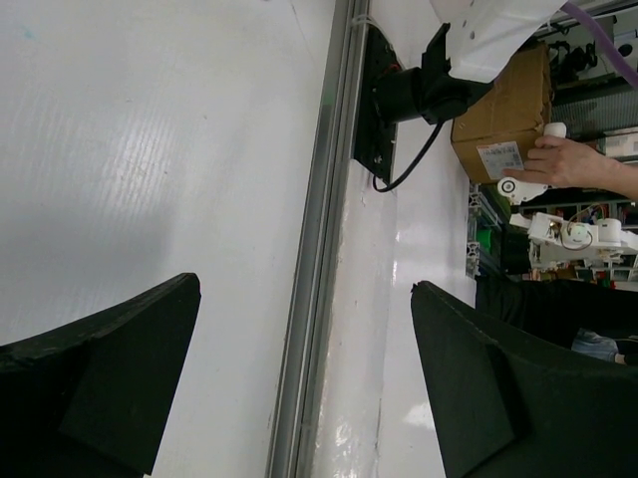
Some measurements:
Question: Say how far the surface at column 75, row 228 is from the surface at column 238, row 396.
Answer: Roughly 18.6cm.

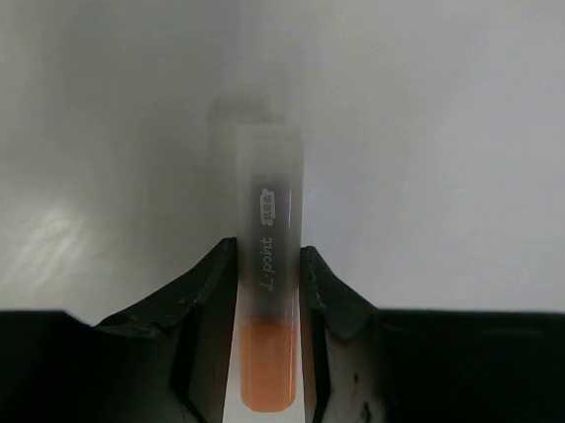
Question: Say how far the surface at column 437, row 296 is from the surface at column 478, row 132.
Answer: Roughly 9.3cm.

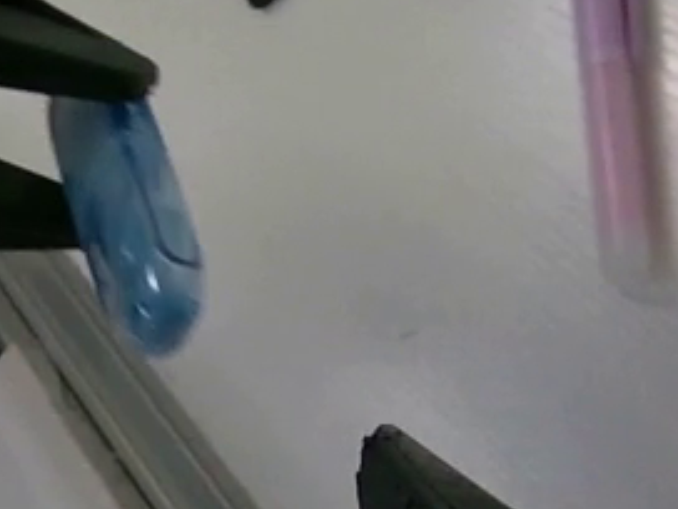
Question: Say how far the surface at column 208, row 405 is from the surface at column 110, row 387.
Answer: Roughly 7.3cm.

